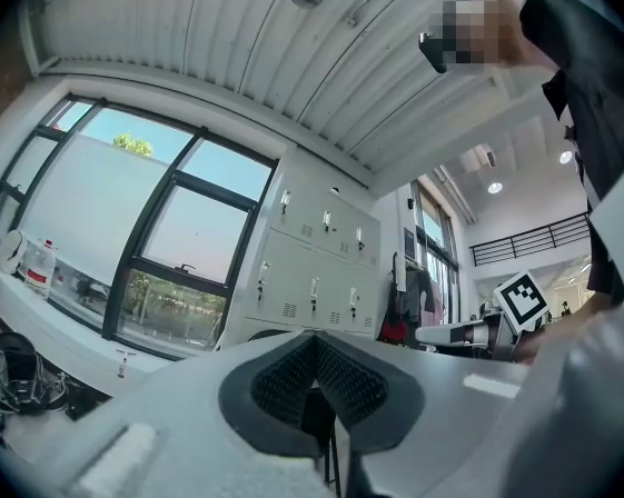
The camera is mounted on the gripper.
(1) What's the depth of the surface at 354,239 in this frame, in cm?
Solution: 113.8
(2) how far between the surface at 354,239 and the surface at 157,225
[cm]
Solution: 159.2
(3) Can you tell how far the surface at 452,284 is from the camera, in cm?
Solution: 396.5
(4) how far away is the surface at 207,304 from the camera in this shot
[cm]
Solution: 121.7
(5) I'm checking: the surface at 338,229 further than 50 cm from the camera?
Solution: Yep.
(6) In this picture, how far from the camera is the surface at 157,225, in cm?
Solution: 110.9
